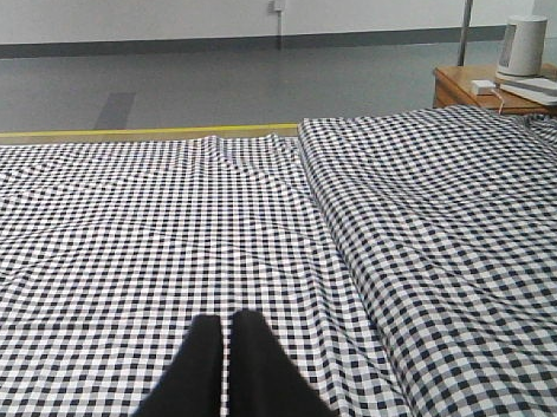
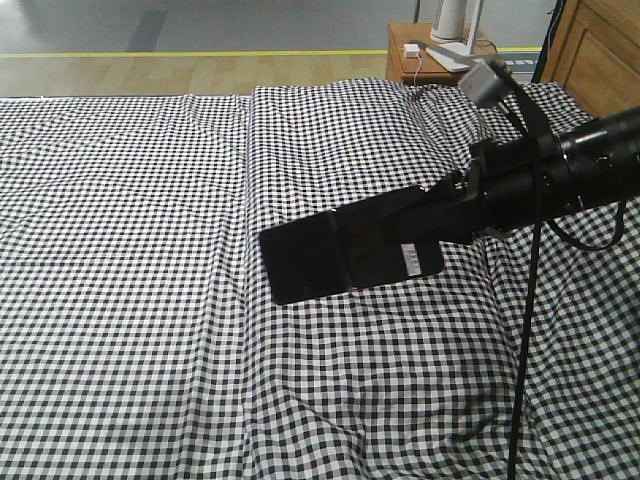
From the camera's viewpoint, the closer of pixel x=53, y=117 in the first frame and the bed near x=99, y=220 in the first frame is the bed near x=99, y=220 in the first frame.
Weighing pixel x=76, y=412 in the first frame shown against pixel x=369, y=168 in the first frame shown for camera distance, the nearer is pixel x=76, y=412 in the first frame shown.
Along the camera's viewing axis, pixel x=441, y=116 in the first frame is 55.4 inches out.
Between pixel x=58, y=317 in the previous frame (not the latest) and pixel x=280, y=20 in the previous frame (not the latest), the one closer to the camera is pixel x=58, y=317 in the previous frame (not the latest).
